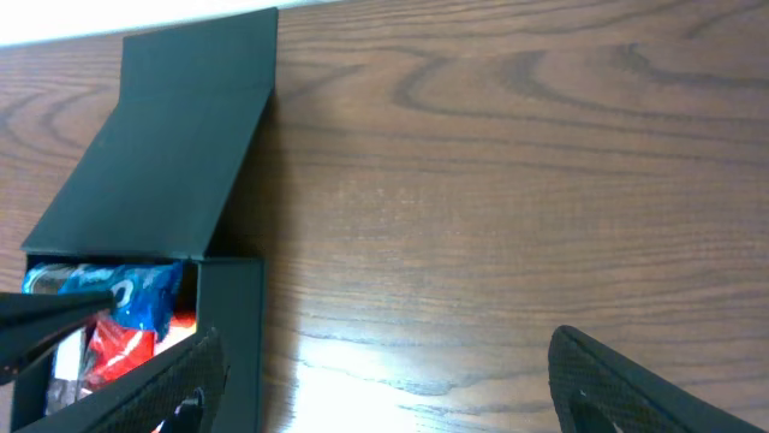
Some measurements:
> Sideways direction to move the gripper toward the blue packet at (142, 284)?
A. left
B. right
A
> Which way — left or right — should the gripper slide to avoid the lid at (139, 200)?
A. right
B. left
A
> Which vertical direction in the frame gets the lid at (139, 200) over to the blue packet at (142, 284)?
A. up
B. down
B
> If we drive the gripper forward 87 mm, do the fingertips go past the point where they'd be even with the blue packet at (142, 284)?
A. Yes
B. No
B
